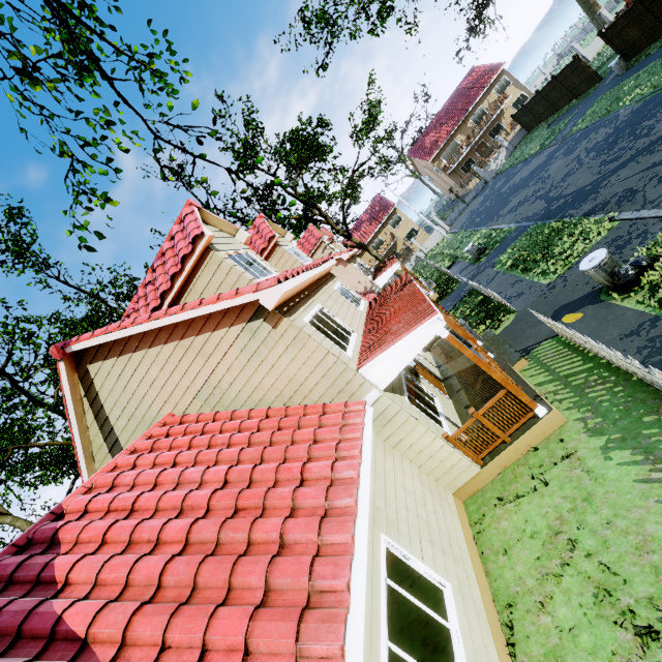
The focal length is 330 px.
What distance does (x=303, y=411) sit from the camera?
23.2ft

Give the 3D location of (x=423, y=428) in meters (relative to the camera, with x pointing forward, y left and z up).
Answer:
(7.20, -2.01, -2.13)

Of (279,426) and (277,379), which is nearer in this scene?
(279,426)

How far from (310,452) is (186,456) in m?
2.34

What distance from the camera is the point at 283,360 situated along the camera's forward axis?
724 cm

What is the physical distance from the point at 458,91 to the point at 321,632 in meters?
58.1

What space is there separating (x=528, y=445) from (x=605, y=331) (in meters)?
3.25

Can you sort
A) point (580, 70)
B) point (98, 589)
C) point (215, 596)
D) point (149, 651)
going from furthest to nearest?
point (580, 70) > point (98, 589) > point (215, 596) > point (149, 651)

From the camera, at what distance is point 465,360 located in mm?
11289

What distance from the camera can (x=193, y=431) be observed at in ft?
23.0

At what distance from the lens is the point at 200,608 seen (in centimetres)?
331

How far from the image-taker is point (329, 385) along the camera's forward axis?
7238mm

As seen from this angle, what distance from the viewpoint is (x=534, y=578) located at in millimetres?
5242

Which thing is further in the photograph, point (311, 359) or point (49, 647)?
point (311, 359)

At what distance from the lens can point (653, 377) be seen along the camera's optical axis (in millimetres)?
5137

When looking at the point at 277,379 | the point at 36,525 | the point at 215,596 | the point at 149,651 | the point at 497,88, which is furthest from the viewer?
the point at 497,88

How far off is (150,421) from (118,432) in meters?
1.04

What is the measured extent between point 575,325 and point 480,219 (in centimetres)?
2114

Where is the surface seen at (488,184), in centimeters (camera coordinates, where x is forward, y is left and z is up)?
(3459, -1649, 1530)

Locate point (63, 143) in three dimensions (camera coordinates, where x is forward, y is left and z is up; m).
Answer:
(8.35, 6.75, 4.74)

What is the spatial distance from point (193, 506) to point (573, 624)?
545 centimetres

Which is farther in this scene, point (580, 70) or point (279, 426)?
point (580, 70)

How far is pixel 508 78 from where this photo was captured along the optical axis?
41062mm
